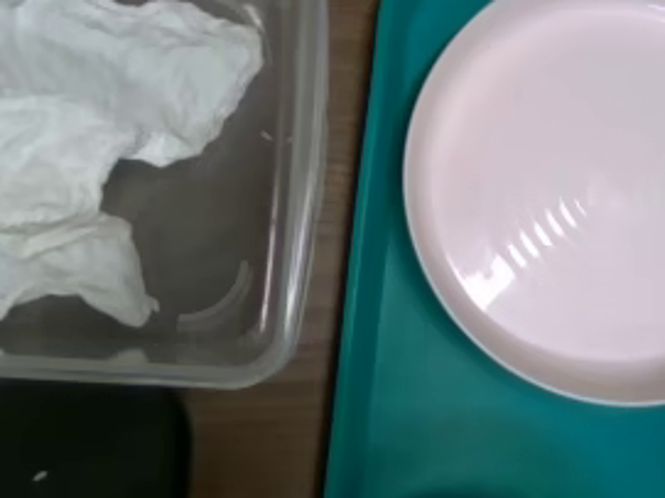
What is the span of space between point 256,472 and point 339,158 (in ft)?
0.467

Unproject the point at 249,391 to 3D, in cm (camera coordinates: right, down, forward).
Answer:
(-3.7, 6.3, 34.6)

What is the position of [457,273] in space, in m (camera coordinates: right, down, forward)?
(0.053, 0.011, 0.348)

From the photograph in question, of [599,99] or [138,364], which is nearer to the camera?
[138,364]

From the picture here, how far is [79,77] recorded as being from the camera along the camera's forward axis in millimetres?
335

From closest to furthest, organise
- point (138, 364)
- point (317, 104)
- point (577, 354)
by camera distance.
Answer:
point (317, 104), point (138, 364), point (577, 354)

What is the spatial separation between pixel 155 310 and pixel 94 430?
0.060 meters

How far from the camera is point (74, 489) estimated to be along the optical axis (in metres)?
0.334

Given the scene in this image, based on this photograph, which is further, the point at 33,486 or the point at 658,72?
the point at 658,72

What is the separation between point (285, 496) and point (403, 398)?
2.63 inches

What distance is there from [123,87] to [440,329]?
170mm

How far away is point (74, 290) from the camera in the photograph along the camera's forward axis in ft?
1.058

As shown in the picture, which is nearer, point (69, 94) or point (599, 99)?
point (69, 94)

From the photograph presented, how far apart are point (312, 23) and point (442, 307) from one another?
5.81 inches

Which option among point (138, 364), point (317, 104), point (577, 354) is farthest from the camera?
point (577, 354)

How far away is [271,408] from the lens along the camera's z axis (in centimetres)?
34.5

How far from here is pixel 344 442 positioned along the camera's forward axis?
340 millimetres

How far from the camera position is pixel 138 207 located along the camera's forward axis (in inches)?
13.63

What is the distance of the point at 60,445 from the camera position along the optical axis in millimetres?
335

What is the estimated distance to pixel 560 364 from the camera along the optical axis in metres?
0.348

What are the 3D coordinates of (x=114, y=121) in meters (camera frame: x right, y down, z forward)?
(-0.085, -0.049, 0.309)

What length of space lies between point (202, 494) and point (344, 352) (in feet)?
0.290

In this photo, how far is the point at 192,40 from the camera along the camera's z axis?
33.8 cm
